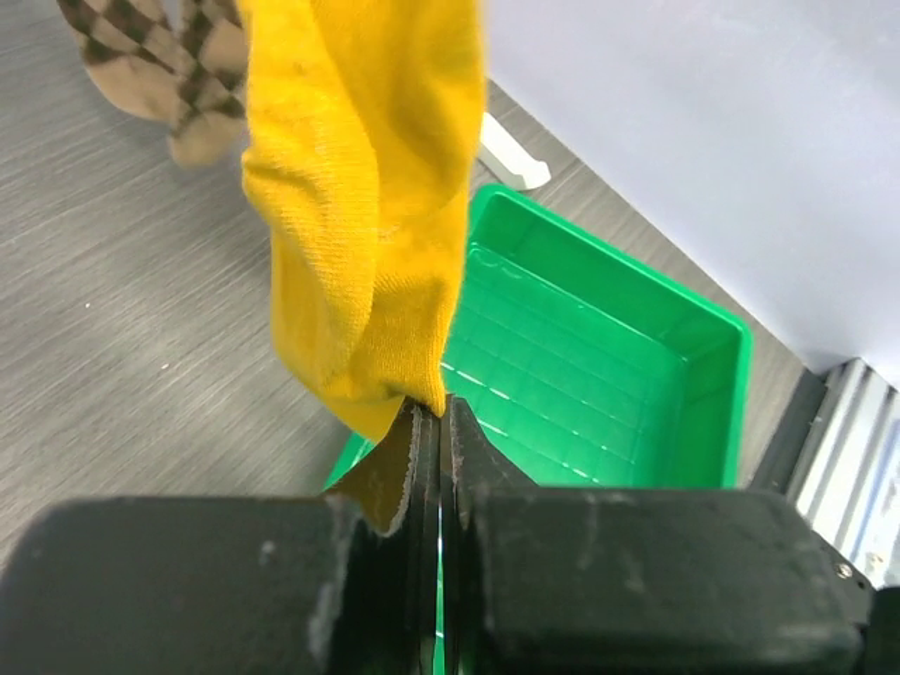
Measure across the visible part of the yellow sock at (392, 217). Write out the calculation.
Physical span ≈ 4.1 cm
Edge pixels: (267, 221), (465, 215)
Apparent span = √((465 − 267)² + (221 − 215)²) = 198 px
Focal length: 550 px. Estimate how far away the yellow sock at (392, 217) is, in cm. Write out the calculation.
Depth = focal length × physical span / apparent span = 550 × 4.1 / 198 = 11.4 cm
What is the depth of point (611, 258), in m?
0.425
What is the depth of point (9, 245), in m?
0.351
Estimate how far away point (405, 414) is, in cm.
12.3
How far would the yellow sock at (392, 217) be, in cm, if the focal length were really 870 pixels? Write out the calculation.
Depth = focal length × physical span / apparent span = 870 × 4.1 / 198 = 18.0 cm
